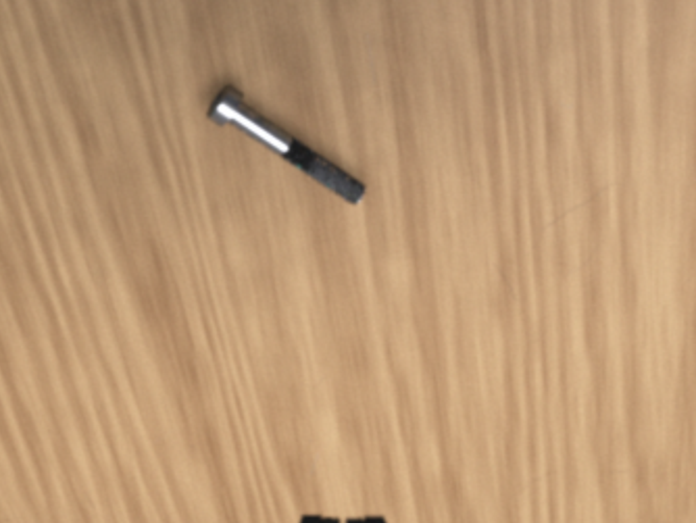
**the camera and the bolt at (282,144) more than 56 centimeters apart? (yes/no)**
no

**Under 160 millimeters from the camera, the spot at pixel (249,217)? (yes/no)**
no

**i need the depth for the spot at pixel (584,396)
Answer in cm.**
29.9 centimeters

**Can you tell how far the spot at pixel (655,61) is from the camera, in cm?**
24.3 centimeters

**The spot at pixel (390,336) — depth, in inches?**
11.4 inches

